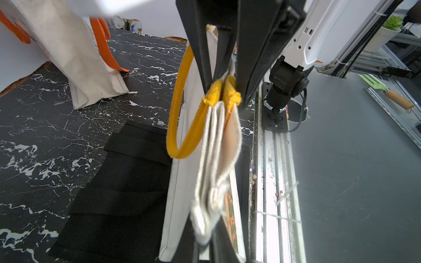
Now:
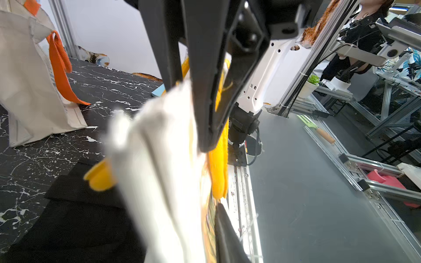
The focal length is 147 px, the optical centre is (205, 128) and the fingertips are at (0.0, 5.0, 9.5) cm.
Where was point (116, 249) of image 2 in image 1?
[160, 197]
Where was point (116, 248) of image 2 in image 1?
[161, 196]
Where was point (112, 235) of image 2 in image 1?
[157, 185]
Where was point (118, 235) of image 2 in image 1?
[162, 185]
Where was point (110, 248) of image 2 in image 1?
[156, 195]
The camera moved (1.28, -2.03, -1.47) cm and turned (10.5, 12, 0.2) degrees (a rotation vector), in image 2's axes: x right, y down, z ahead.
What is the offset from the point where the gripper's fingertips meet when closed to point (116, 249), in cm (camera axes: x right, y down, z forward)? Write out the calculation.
Same point in image 1: (160, 197)
Lens distortion: small
Without the rotation = (160, 197) rotated by (-10.5, -12, -0.2) degrees = (115, 243)
Disparity in y = 243 - 249 = -6 px, too small to triangulate
Depth ≈ 25.2 cm
Right of the camera ≈ -15.3 cm
Down from the camera ≈ 19.6 cm
From the fingertips = (right, down, depth) - fingertips = (-15.3, 19.6, 25.2) - (0.0, 5.0, 9.5) = (-15.3, 14.6, 15.7) cm
Between the fingers? no
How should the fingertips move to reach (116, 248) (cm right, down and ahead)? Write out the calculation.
Same point in image 1: (161, 196)
Lens distortion: small
Without the rotation = (161, 196) rotated by (-10.5, -12, -0.2) degrees = (117, 242)
Disparity in y = 242 - 248 = -6 px, too small to triangulate
Depth ≈ 25.3 cm
Right of the camera ≈ -15.3 cm
Down from the camera ≈ 19.4 cm
From the fingertips = (right, down, depth) - fingertips = (-15.3, 19.4, 25.3) - (0.0, 5.0, 9.5) = (-15.3, 14.4, 15.8) cm
Between the fingers? no
